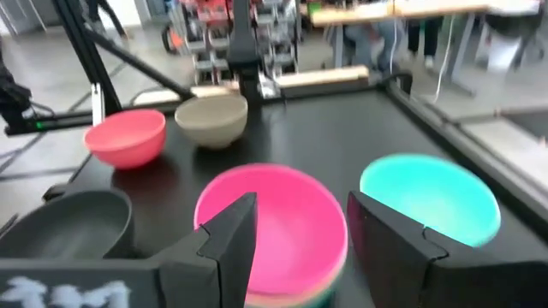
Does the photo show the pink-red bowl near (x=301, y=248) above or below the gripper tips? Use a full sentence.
In the photo, the pink-red bowl near (x=301, y=248) is below the gripper tips.
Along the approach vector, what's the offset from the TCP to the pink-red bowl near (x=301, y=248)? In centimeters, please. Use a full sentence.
Moving straight along its axis, the tool tip reaches the level of the pink-red bowl near (x=301, y=248) after 15.5 centimeters.
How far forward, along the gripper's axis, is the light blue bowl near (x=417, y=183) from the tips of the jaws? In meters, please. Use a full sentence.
The forward offset of the light blue bowl near (x=417, y=183) from the gripper's fingertips along the tool axis is 0.258 meters.
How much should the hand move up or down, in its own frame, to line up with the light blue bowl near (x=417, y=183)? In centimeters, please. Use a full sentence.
In the tool frame, the vertical correction needed to align with the light blue bowl near (x=417, y=183) is 12.0 centimeters down.
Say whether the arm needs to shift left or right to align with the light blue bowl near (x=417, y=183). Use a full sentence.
To center on the light blue bowl near (x=417, y=183), the arm must translate right.
